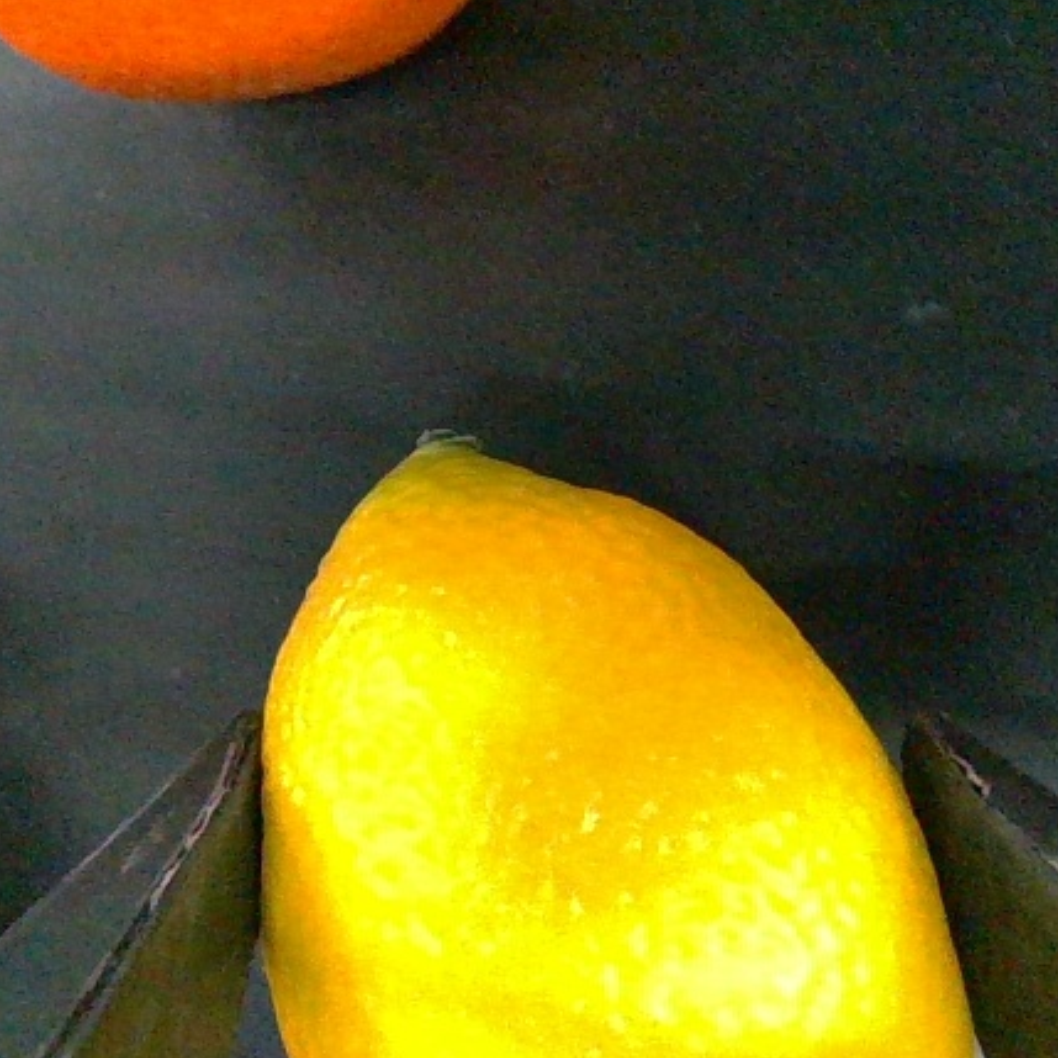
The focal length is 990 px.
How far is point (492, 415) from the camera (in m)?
0.14
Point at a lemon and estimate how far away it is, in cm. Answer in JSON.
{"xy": [605, 812], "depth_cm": 7.2}
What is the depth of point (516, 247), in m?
0.14
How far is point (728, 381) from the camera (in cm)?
13.0
